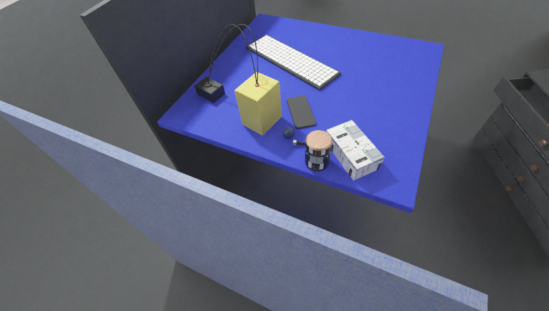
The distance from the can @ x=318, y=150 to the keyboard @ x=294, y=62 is 54.1 cm.
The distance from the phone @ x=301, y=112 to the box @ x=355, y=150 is 26.6 cm.
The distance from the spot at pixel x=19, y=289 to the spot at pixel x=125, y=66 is 140.1 cm.
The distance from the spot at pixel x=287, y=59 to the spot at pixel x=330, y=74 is 20.3 cm.
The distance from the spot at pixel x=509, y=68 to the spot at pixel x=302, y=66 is 207.2 cm.
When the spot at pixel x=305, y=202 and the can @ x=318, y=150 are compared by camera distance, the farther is the spot at pixel x=305, y=202.
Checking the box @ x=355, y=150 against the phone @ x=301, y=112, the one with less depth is the box.
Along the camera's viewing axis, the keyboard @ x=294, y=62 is 113.7 cm out.
